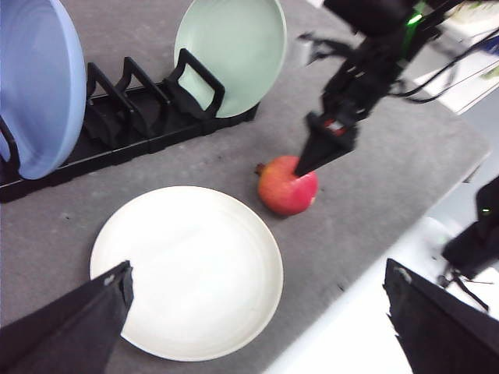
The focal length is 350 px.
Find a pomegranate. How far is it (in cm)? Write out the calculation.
Location: (288, 194)
Endpoints: (285, 155), (290, 215)
Apparent size = √((290 − 285)² + (215 − 155)²) = 60 px
Physical size ≈ 8.2 cm
Depth = focal length × physical size / apparent size = 350 × 8.2 / 60 = 47.8 cm
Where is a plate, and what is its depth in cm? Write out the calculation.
Location: (203, 255)
Endpoints: (149, 193), (231, 351)
Apparent size = √((231 − 149)² + (351 − 193)²) = 178 px
Physical size ≈ 20.2 cm
Depth = focal length × physical size / apparent size = 350 × 20.2 / 178 = 39.7 cm
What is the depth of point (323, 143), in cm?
42.4
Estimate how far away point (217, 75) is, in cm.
56.6
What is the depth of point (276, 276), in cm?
41.8
